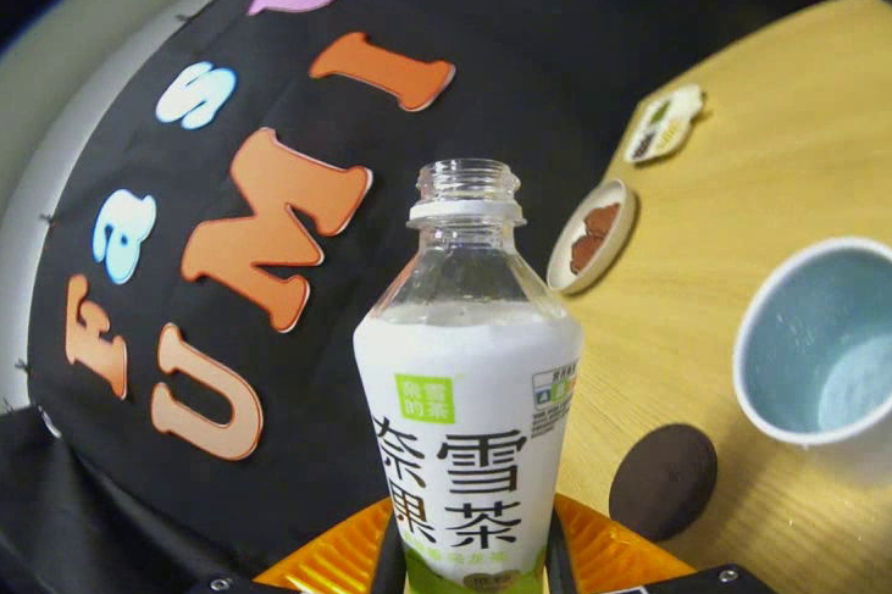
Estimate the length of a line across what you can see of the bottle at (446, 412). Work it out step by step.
True size ≈ 4.8 cm
Opposite edges: (373, 428), (574, 385)
Size in the image = √((574 - 373)² + (428 - 385)²) = 206 px
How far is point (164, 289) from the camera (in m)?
0.631
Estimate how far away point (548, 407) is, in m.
0.086
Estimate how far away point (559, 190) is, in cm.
66.6
